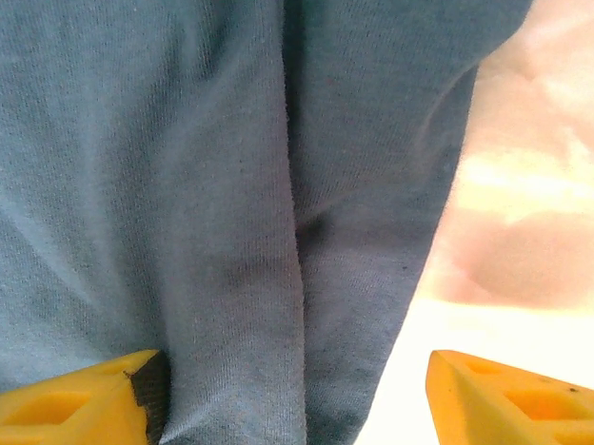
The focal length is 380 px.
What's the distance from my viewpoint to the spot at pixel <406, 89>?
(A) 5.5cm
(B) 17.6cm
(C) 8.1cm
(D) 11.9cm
C
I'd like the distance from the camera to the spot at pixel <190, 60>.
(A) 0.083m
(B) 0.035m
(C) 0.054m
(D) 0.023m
A
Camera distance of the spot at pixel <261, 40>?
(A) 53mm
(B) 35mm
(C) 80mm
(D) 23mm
C
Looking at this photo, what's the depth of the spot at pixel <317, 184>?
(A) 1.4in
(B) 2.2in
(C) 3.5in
C
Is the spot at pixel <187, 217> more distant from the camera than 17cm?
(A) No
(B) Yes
A
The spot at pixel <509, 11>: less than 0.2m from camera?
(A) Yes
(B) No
A
